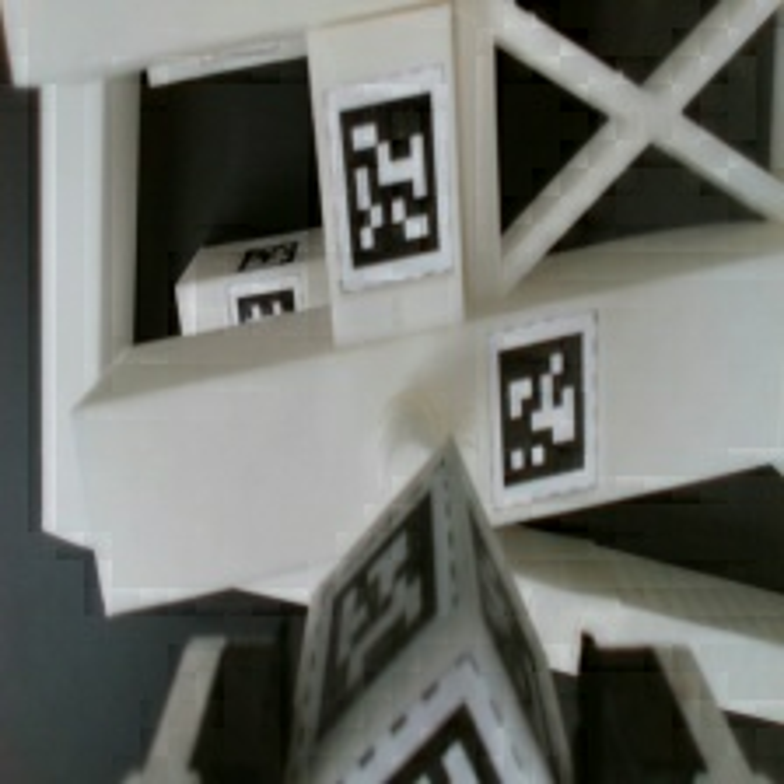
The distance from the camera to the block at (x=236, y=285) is 184 mm.
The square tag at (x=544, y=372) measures 23 mm across.
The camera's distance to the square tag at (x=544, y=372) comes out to 126 mm.
